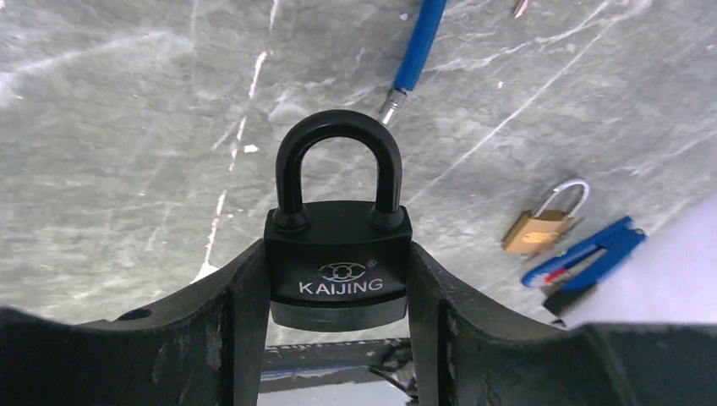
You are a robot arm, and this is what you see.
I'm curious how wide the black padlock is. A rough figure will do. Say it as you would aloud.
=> fifty-three millimetres
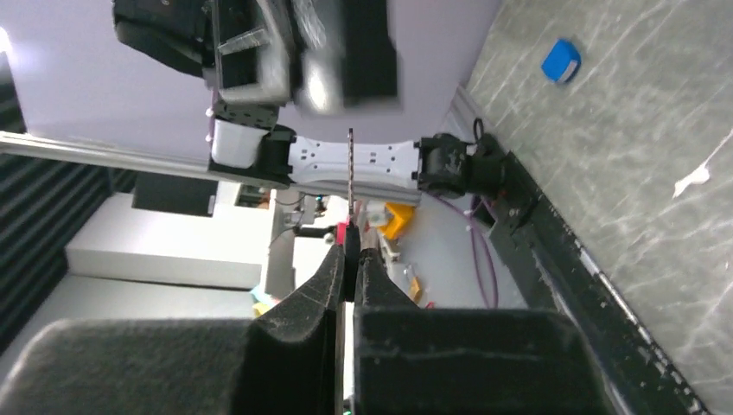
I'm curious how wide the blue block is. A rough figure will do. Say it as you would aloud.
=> forty-five millimetres
